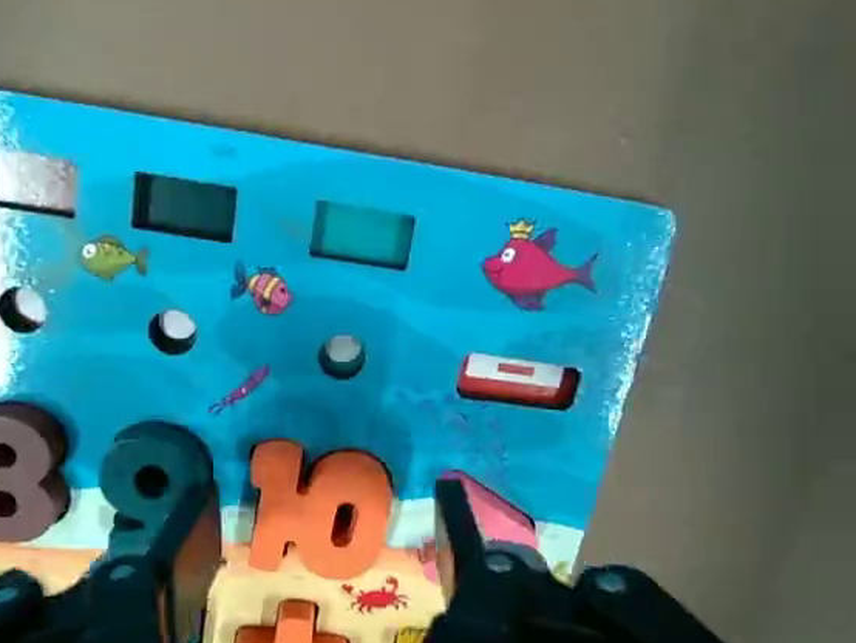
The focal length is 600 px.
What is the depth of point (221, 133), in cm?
15.0
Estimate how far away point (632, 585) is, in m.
0.096
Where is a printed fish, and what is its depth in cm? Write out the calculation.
Location: (266, 288)
Edge pixels: (236, 284), (290, 295)
Apparent span = sqrt((290 - 236)^2 + (295 - 284)^2) = 55 px
Actual span ≈ 1.5 cm
Distance = focal length * actual span / apparent span = 600 * 1.5 / 55 = 16.4 cm
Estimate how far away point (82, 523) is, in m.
0.177
